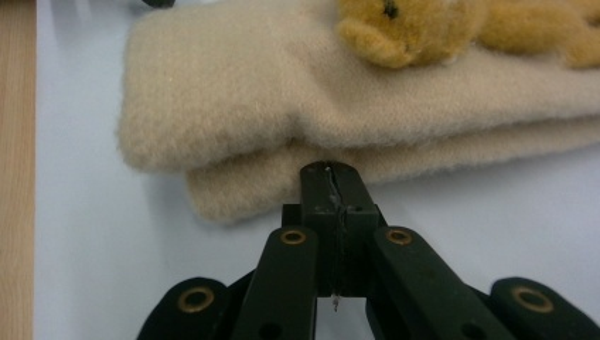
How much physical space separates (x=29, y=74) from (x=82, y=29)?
0.038 meters

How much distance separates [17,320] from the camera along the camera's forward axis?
0.363ft

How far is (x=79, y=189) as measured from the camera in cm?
13.0

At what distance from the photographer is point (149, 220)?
0.123 metres

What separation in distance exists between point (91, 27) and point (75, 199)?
0.354 ft

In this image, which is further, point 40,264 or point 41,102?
point 41,102

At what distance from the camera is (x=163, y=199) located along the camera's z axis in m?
0.126

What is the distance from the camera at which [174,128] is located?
0.081 metres

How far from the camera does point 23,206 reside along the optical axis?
12.9 centimetres

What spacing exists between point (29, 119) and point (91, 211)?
0.068 metres

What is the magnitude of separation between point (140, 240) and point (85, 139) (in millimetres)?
60

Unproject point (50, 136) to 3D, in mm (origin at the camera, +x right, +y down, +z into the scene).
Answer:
(-117, -16, 144)

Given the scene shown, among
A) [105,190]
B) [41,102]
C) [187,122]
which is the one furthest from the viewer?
[41,102]

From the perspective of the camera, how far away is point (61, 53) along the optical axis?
16.8 cm

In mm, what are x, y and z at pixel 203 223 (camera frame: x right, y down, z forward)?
(-32, 18, 103)

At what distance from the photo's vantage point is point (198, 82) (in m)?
0.086
